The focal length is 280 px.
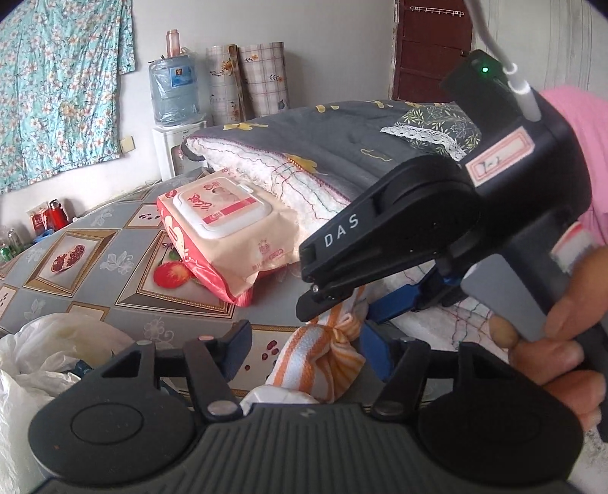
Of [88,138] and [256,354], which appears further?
[88,138]

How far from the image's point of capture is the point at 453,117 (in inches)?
18.51

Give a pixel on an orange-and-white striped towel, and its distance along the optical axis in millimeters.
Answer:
(323, 357), 171 millimeters

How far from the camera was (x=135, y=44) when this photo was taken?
1007 millimetres

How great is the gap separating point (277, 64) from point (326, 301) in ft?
5.764

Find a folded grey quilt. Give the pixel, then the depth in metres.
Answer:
[342, 137], 0.484 metres

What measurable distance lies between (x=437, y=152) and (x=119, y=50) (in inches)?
64.82

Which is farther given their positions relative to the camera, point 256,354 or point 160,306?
point 160,306

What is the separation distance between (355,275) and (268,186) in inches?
7.82

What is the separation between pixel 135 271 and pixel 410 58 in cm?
288.4

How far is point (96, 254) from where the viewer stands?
30.6 cm

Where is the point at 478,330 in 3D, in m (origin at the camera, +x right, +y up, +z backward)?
(0.123, -0.051, -0.176)

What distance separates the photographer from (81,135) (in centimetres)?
109.0

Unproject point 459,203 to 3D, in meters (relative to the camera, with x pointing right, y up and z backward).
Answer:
(0.053, 0.020, -0.089)

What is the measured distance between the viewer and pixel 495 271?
0.103 m

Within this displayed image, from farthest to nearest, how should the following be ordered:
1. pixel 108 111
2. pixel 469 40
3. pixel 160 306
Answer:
pixel 469 40
pixel 108 111
pixel 160 306

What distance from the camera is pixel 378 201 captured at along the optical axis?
0.103m

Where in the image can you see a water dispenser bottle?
(173, 91)

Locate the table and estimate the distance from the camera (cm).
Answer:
(95, 266), 28.9 cm

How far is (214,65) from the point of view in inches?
50.54

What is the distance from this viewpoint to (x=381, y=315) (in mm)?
199
